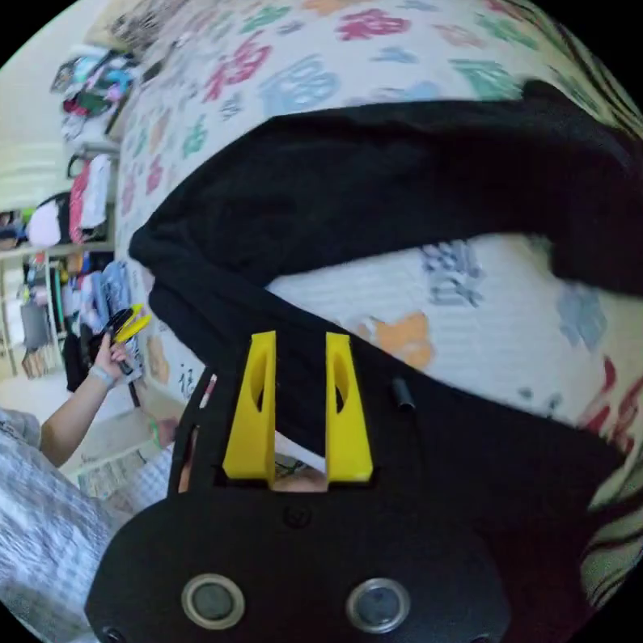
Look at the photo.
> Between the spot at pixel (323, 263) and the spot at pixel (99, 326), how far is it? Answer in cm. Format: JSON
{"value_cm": 83.0}
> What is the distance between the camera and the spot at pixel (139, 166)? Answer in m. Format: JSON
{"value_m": 0.530}
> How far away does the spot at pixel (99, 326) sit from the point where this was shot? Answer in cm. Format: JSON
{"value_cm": 55.9}
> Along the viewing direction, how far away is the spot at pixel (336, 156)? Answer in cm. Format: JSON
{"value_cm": 22.3}
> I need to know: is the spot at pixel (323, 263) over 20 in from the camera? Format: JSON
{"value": false}
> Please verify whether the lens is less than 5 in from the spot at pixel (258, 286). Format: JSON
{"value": false}
